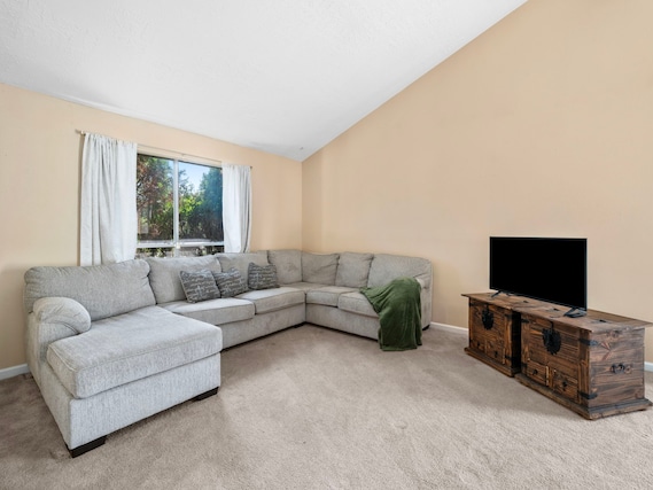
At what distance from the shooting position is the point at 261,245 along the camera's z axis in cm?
467

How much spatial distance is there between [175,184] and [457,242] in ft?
11.4

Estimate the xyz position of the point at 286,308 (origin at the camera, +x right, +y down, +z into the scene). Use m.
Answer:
(-0.48, 0.76, 3.67)

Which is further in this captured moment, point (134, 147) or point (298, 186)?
point (298, 186)

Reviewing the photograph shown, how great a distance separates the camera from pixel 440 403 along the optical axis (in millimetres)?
2078

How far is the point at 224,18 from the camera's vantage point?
238 centimetres

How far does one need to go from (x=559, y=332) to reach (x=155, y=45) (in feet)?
12.1

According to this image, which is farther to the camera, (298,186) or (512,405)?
(298,186)

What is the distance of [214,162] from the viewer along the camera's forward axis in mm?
4138

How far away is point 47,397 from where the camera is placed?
1.95 metres

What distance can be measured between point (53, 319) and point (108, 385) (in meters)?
0.72

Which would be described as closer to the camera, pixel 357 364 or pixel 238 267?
pixel 357 364

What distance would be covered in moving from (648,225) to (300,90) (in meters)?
3.48

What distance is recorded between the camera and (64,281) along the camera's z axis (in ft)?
8.29

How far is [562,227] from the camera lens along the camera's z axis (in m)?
2.86

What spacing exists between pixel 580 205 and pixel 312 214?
3.49 m

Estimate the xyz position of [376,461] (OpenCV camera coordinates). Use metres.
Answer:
(0.26, 1.10, 1.54)

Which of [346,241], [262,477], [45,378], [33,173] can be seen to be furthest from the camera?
[346,241]

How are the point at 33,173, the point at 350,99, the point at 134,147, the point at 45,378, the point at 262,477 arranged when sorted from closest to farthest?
the point at 262,477 < the point at 45,378 < the point at 33,173 < the point at 134,147 < the point at 350,99

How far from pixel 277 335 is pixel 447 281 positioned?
6.97ft

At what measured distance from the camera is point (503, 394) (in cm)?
218

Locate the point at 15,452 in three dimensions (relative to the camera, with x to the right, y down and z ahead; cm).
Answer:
(-164, 109, 163)

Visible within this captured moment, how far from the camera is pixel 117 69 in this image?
2572 mm
